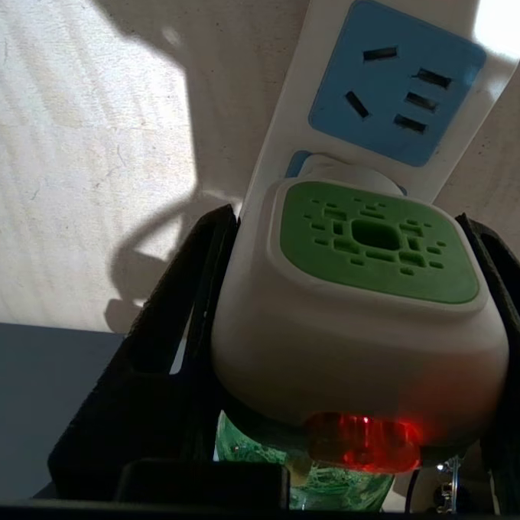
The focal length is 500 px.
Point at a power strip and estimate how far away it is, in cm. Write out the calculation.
Pixel: (407, 53)
Endpoints: (290, 65), (478, 126)
Size in pixels = √((478 − 290)² + (126 − 65)²) = 198 px
Physical size ≈ 5.2 cm
Depth = focal length × physical size ÷ size in pixels = 500 × 5.2 ÷ 198 = 13.1 cm
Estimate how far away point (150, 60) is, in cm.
15.5
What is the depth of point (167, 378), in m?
0.07
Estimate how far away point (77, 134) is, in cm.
17.8
